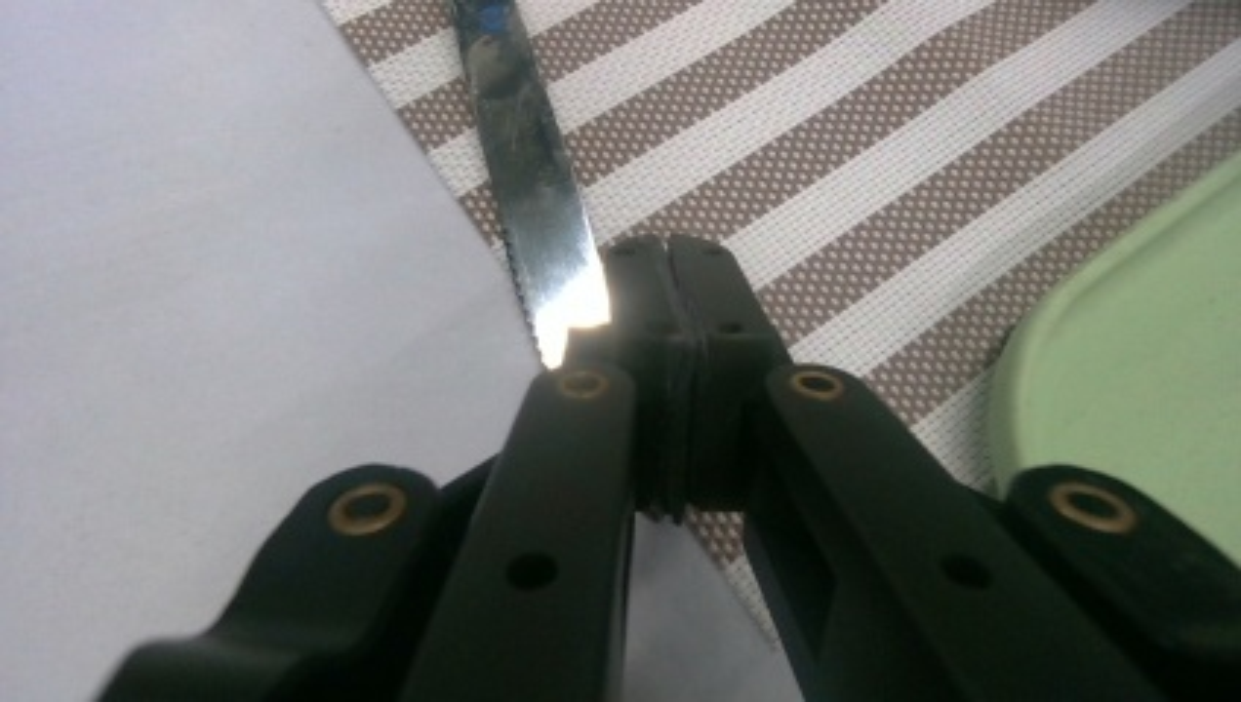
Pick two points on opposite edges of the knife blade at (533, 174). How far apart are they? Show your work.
Physical size: about 1.4 cm
Opposite edges: (492, 187), (568, 164)
Apparent size = sqrt((568 - 492)^2 + (187 - 164)^2) = 79 px
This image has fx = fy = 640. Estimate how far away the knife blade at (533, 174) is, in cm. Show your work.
Depth = focal length * physical size / apparent size = 640 * 1.4 / 79 = 11.3 cm
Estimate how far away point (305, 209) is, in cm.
11.5
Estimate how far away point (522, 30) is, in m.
0.121
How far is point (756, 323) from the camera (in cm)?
8.6
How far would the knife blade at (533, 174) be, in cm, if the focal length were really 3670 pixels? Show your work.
Depth = focal length * physical size / apparent size = 3670 * 1.4 / 79 = 65.0 cm
